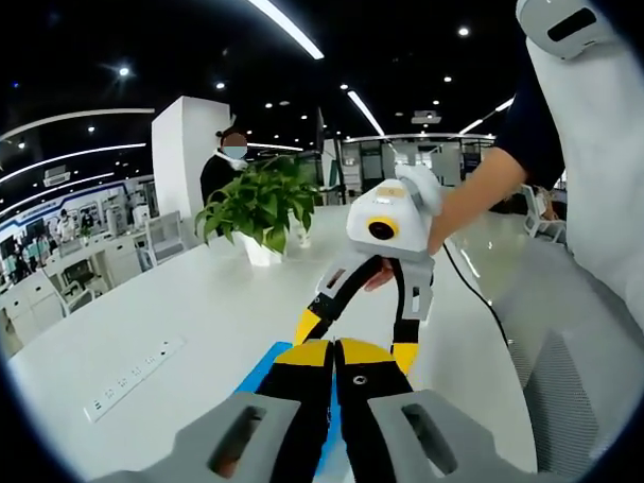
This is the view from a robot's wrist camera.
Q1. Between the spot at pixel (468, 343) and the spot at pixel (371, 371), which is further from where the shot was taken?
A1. the spot at pixel (468, 343)

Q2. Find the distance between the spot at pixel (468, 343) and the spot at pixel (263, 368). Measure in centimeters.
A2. approx. 31.2 cm

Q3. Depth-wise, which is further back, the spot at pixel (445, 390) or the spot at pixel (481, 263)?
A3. the spot at pixel (481, 263)

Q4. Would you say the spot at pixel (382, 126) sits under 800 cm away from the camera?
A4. yes

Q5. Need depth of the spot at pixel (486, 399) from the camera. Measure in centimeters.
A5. approx. 17.0 cm

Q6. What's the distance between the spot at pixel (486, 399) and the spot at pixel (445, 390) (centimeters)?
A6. approx. 6.3 cm

